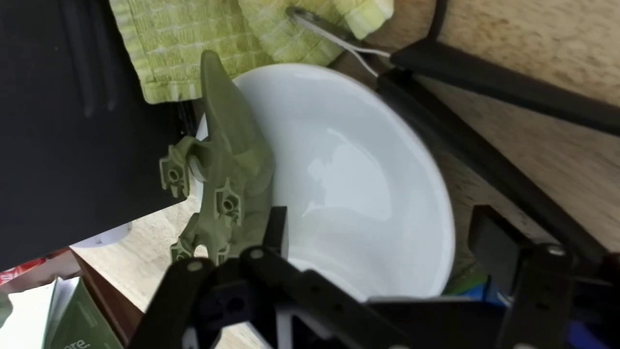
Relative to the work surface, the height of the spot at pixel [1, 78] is 0.11 m.
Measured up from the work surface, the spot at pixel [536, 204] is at 0.02 m.
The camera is 0.17 m above the work surface.
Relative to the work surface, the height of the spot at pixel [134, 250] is 0.00 m.
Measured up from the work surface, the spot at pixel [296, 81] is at 0.02 m.
